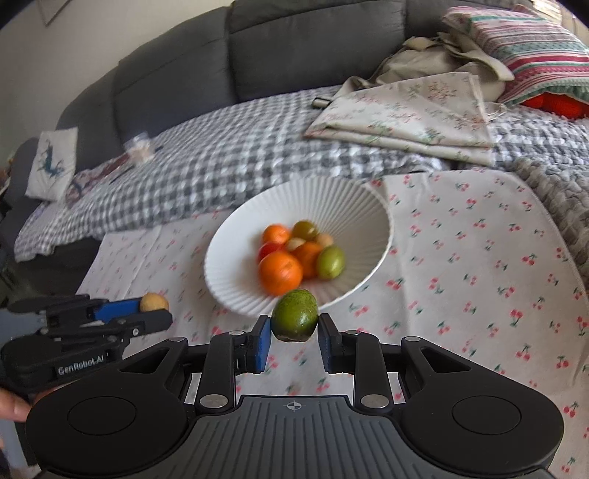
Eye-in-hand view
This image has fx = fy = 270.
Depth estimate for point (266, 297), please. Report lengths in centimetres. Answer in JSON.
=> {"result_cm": 27.0}
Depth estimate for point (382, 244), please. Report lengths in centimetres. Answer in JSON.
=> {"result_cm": 25.5}
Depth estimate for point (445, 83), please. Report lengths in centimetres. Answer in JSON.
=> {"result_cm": 37.9}
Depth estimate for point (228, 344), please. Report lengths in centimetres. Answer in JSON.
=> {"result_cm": 8.5}
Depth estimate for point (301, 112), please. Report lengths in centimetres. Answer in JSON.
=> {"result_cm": 56.3}
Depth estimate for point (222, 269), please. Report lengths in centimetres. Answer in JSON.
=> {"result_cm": 30.9}
